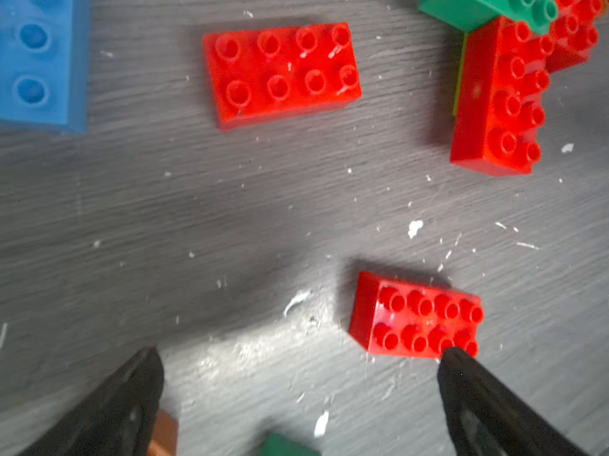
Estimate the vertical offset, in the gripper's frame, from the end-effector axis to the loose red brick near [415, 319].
2.6 centimetres down.
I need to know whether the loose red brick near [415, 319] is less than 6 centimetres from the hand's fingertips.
No.
